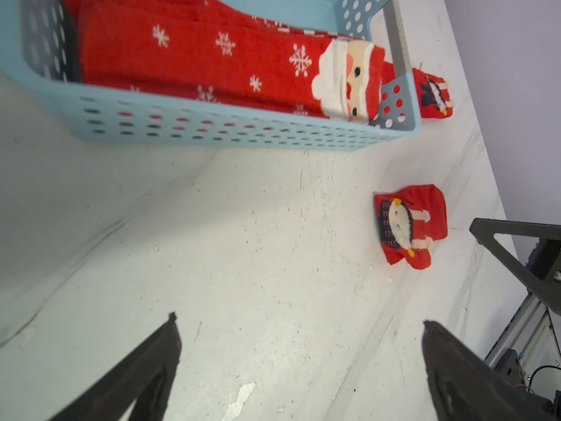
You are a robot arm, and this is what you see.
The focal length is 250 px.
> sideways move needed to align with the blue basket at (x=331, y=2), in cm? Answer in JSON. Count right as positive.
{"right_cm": 3.5}
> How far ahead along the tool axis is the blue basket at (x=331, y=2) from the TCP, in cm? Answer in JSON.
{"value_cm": 33.8}
